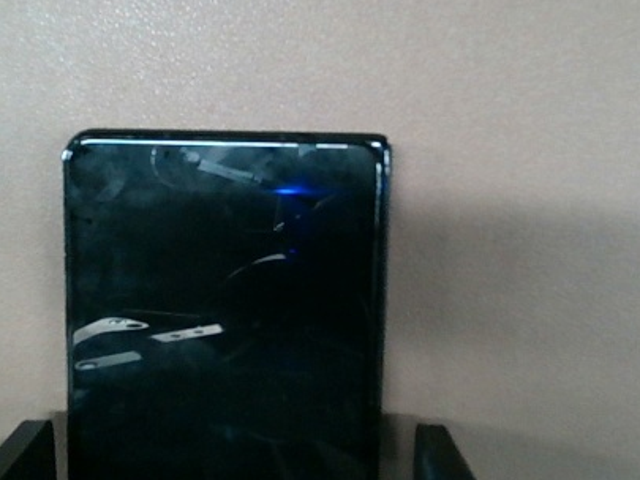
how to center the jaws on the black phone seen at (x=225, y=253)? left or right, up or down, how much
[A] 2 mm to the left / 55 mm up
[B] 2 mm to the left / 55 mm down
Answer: A
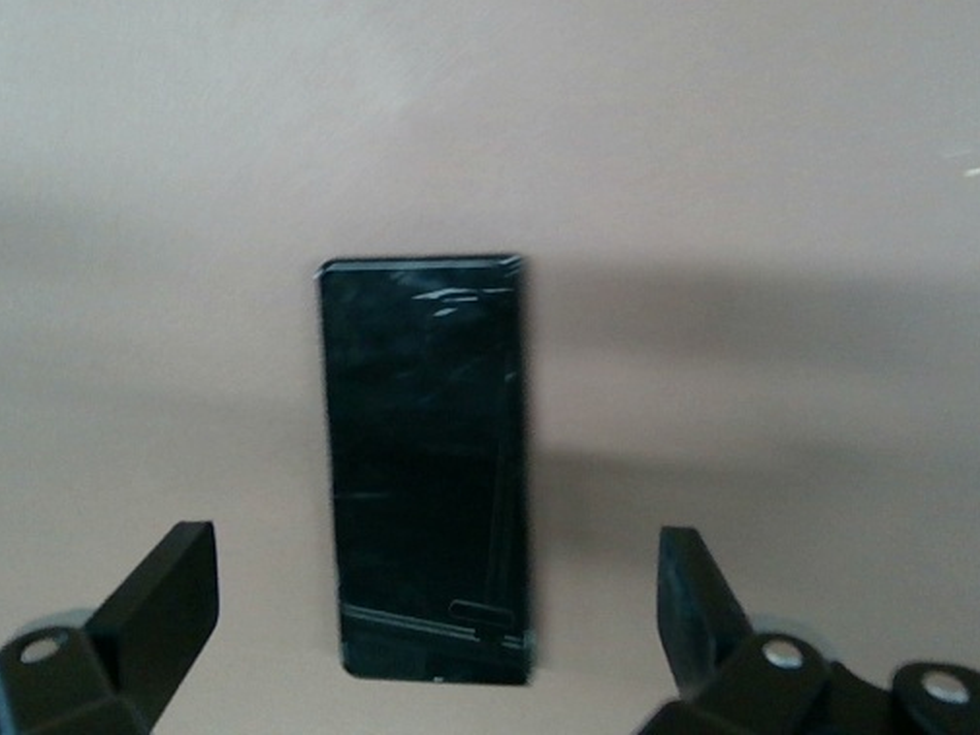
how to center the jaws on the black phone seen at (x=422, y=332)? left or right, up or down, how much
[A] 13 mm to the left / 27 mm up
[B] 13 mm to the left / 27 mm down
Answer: A
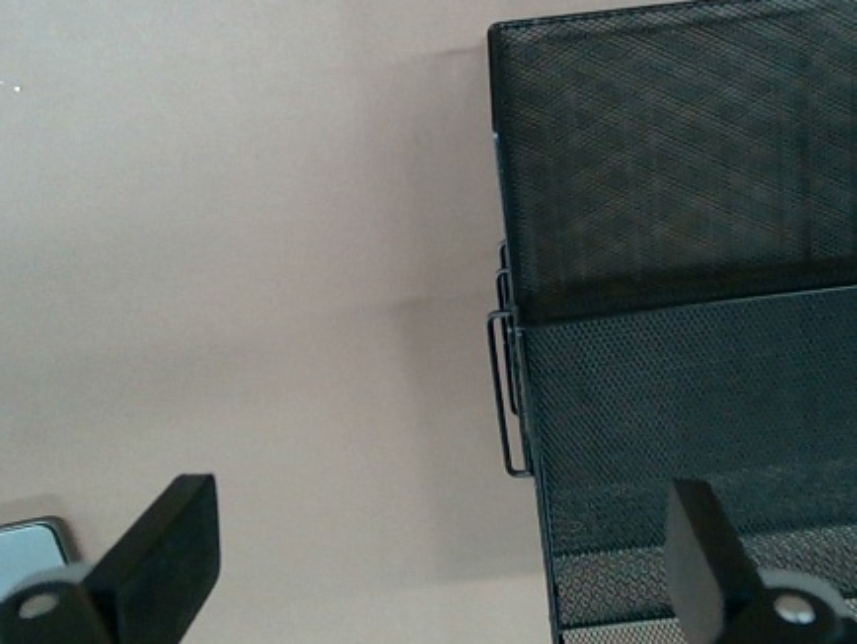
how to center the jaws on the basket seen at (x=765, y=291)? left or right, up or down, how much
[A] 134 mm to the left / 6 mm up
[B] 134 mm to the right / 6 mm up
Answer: B
